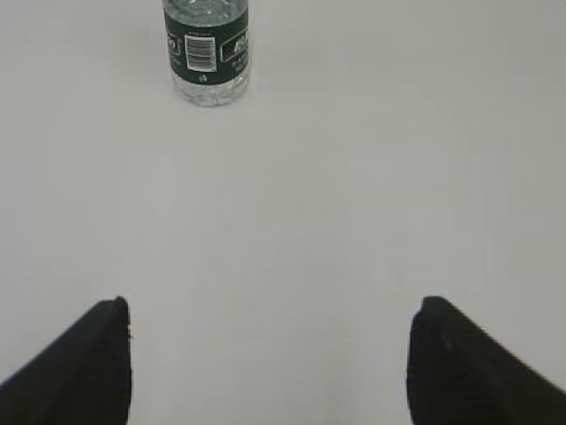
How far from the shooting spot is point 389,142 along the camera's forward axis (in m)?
0.461

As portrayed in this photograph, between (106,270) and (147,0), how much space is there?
284mm

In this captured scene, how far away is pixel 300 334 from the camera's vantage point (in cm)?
36.0

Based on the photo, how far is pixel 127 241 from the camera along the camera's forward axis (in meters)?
0.389

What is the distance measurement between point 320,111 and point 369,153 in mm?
55

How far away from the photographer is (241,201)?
416mm

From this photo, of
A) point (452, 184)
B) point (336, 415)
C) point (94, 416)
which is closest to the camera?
point (94, 416)

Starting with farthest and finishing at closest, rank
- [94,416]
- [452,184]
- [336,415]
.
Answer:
[452,184], [336,415], [94,416]

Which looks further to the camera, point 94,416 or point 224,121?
point 224,121

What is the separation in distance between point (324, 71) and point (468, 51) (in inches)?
5.24

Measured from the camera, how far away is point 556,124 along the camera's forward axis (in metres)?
0.486

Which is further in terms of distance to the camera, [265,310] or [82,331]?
[265,310]

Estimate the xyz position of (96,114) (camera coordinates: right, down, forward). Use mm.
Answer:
(-141, -73, 455)

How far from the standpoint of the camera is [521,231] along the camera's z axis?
1.371 ft

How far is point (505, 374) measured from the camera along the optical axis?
0.087 metres

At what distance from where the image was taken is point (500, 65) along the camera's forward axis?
1.728ft

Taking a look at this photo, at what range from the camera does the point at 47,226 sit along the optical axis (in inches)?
15.42

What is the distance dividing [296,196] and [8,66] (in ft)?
0.843

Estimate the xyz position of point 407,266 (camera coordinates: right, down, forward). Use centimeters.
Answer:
(8.0, 3.5, 39.5)

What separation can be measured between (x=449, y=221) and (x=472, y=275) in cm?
4.2

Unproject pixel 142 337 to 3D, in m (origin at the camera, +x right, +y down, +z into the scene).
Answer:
(-0.081, 0.071, 0.352)

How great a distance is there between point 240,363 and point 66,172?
0.184 meters
